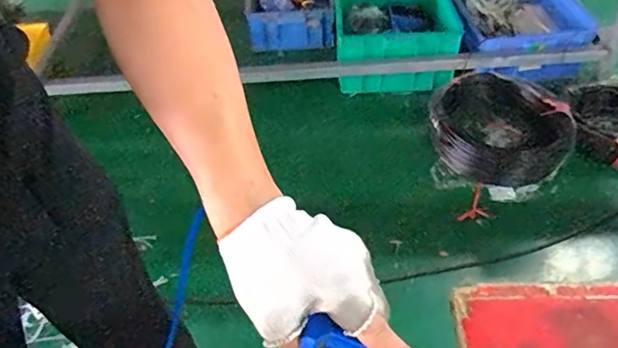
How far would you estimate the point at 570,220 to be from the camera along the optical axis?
4.557 feet

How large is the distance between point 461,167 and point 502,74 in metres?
0.40

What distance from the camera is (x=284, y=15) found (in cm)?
197.4

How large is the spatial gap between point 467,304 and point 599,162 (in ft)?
4.29

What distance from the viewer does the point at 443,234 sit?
4.736 ft

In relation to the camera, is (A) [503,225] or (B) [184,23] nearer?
(B) [184,23]

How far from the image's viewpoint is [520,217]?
4.589 feet

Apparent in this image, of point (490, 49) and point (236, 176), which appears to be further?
point (490, 49)

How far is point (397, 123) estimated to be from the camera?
5.565 feet

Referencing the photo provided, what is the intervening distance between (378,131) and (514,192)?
1.585 ft

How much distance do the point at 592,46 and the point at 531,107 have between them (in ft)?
1.01

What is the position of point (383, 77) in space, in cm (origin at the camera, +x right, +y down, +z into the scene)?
(25.9, -33.8, 176.6)

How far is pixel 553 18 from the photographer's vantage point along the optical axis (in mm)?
1896

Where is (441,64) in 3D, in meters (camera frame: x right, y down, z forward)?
(0.450, -0.373, 1.722)

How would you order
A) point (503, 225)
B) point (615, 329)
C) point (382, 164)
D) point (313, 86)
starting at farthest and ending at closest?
point (313, 86), point (382, 164), point (503, 225), point (615, 329)

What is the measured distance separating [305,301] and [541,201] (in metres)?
1.27

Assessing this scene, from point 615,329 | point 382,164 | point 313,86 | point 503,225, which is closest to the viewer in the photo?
point 615,329

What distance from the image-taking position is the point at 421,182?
5.058 ft

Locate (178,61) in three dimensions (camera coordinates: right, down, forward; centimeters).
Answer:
(-10.0, -8.6, 38.7)

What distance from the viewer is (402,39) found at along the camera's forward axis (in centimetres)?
177.9

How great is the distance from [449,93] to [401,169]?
31.0cm

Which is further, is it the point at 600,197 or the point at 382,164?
the point at 382,164

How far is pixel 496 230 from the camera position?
4.526 feet
